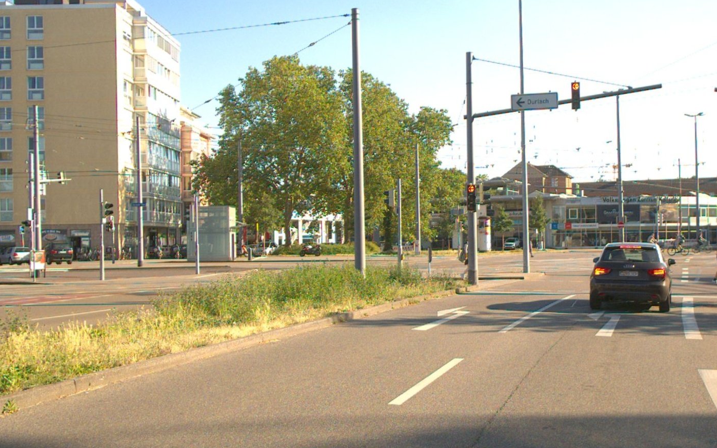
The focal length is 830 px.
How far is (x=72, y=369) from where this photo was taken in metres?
8.47

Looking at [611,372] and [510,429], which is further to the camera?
[611,372]

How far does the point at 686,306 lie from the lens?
715 inches

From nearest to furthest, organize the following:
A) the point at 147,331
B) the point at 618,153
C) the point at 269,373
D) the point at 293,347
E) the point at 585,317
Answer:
the point at 269,373, the point at 293,347, the point at 147,331, the point at 585,317, the point at 618,153

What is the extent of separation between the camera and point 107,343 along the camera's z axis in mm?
11424

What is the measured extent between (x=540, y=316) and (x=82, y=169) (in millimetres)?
70465

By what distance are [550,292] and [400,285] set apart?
4.60 m

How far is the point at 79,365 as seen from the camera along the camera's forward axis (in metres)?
8.63

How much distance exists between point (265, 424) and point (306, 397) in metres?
1.01

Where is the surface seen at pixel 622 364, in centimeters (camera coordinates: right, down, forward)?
(320, 162, 981)

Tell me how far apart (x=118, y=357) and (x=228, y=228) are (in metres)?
58.3

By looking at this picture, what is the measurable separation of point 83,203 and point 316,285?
218 feet

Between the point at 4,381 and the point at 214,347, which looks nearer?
the point at 4,381

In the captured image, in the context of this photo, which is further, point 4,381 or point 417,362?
point 417,362

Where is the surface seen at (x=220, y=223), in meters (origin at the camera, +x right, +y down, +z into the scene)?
(-10.94, 0.00, 67.12)

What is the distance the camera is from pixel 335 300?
18.8m

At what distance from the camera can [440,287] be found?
2191 centimetres

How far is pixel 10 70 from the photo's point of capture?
8048 centimetres

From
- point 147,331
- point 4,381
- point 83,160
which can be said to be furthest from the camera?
point 83,160

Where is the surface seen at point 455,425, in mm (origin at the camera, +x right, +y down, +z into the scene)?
(795, 1582, 6773)

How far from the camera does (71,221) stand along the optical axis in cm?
7955

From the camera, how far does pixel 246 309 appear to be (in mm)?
14170

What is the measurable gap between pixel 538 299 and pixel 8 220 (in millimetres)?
70629
